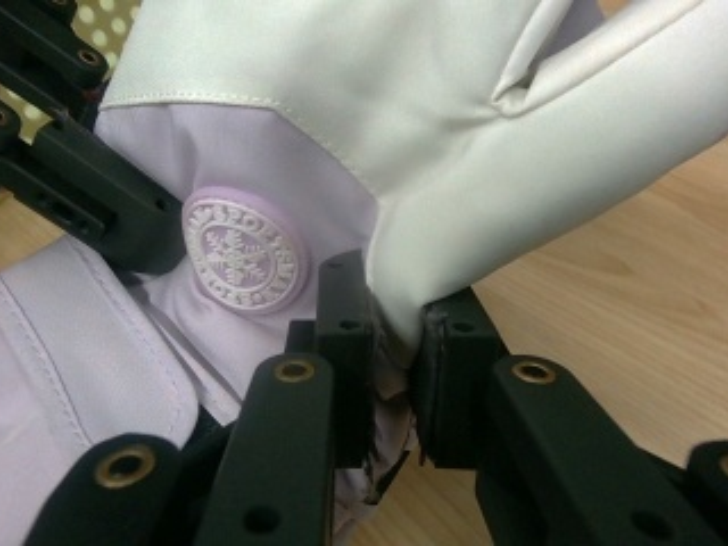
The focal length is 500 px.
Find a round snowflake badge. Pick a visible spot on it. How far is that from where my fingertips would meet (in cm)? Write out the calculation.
Where the fingertips would meet: at (375, 301), depth ~ 11.2 cm
Round snowflake badge: at (244, 251), depth ~ 9.6 cm
Ahead = object depth - fingertip depth = 9.6 - 11.2 = -1.6 cm
Right of the fingertips ~ -2.6 cm
Down from the fingertips ~ -1.1 cm
Straight-line distance = sqrt(ahead**2 + right**2 + down**2) = sqrt((-1.6)**2 + (-2.6)**2 + (-1.1)**2) = 3.2 cm
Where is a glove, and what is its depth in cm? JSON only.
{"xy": [419, 130], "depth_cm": 8.2}
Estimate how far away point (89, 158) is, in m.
0.101
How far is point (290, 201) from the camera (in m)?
0.093
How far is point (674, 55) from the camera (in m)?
0.062
